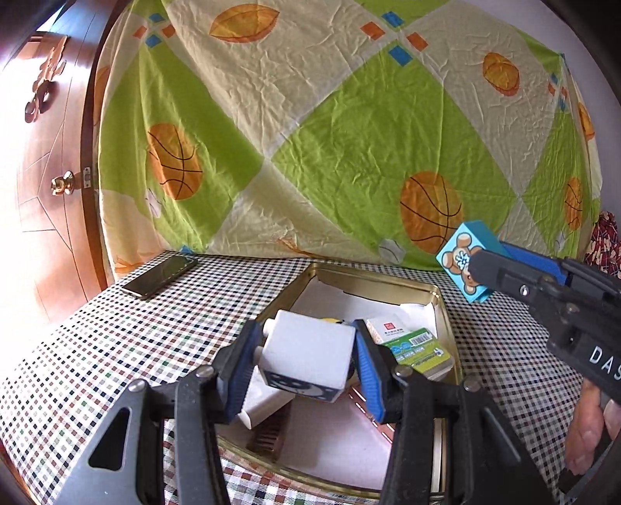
* **camera range to pixel (276,138) (inches):** 14.6
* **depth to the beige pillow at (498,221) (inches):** not in the image
* **measured depth of pixel (437,164) (inches):** 14.0
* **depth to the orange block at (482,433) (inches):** not in this picture
* **white block position in the image:** (307,354)
